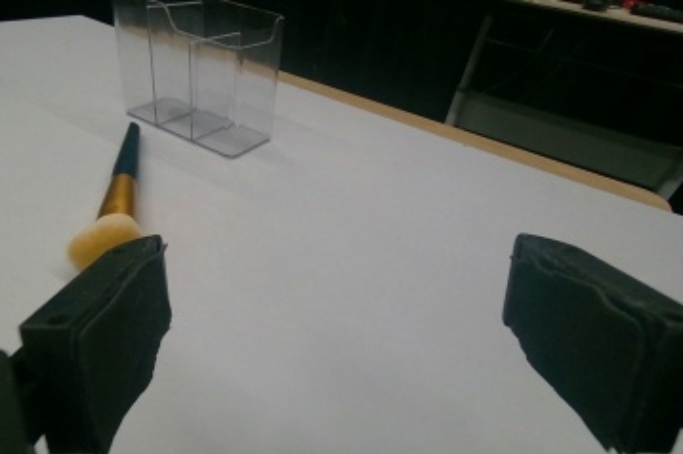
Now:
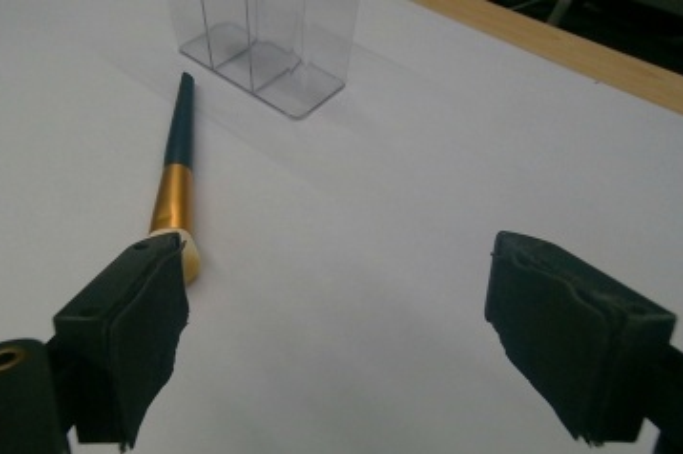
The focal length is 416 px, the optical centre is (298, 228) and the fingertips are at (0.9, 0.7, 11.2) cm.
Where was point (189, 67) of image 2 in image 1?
[136, 122]
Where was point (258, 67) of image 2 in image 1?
[197, 125]
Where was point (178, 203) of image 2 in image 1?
[125, 199]
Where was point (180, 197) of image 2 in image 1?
[127, 196]
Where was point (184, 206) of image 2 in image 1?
[130, 203]
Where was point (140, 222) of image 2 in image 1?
[84, 221]
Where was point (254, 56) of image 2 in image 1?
[194, 118]
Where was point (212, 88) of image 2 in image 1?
[156, 137]
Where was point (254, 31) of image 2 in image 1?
[195, 104]
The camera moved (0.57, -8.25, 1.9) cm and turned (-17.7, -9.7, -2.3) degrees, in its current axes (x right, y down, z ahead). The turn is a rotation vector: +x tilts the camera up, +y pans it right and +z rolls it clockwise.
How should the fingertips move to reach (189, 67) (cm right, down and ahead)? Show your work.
Match in image 1: (136, 122)
Lens distortion: small
With the camera's turn undone = (136, 122) rotated by (17.7, 9.7, 2.3) degrees = (204, -28)
Parallax in y = -28 − 67 = -95 px
Pixels from centre = -28 − 228 = -256 px
Depth = (focal length × move down − pixels from centre × move ahead) / parallax = (416 × (-8.25) − (-256) × 1.9) / (-95) = (-3432 − (-486.4)) / (-95) = -2945.6 / (-95) = 31.0 cm
Right of the camera = (x − centre x) × depth / focal length = (189 − 298) × 31.0 / 416 = -8.1 cm
Down from the camera = (y − centre y) × depth / focal length = (67 − 228) × 31.0 / 416 = -12.0 cm
Offset = (right, down, depth) − fingertips = (-8.1, -12.0, 31.0) − (0.9, 0.7, 11.2) = (-9.0, -12.7, 19.8) cm
Would the fingertips close on that exact spot? no
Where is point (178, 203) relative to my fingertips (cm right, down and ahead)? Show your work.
Match in image 1: (125, 199)
Lens distortion: small
With the camera's turn undone = (125, 199) rotated by (17.7, 9.7, 2.3) degrees = (198, 62)
Parallax in y = 62 − 203 = -141 px
Pixels from centre = 62 − 228 = -166 px
Depth = (focal length × move down − pixels from centre × move ahead) / parallax = (416 × (-8.25) − (-166) × 1.9) / (-141) = (-3432 − (-315.4)) / (-141) = -3116.6 / (-141) = 22.1 cm
Right of the camera = (x − centre x) × depth / focal length = (178 − 298) × 22.1 / 416 = -6.4 cm
Down from the camera = (y − centre y) × depth / focal length = (203 − 228) × 22.1 / 416 = -1.3 cm
Offset = (right, down, depth) − fingertips = (-6.4, -1.3, 22.1) − (0.9, 0.7, 11.2) = (-7.3, -2.0, 10.9) cm
Would the fingertips close on that exact spot? no
